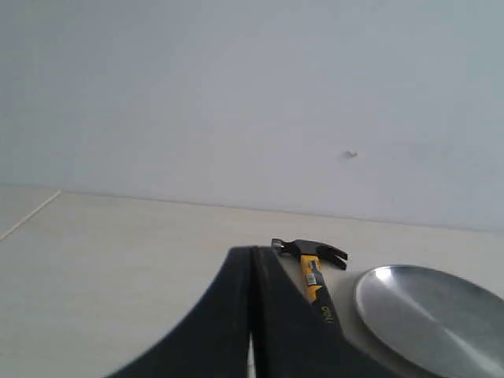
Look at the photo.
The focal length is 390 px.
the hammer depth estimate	21.1 inches
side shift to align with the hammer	3.1 inches to the right
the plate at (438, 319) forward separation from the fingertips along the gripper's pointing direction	10.5 inches
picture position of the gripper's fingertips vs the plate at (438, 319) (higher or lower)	higher
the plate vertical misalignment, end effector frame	9.9 inches down
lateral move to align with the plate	8.6 inches to the right
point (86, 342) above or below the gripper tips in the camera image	below
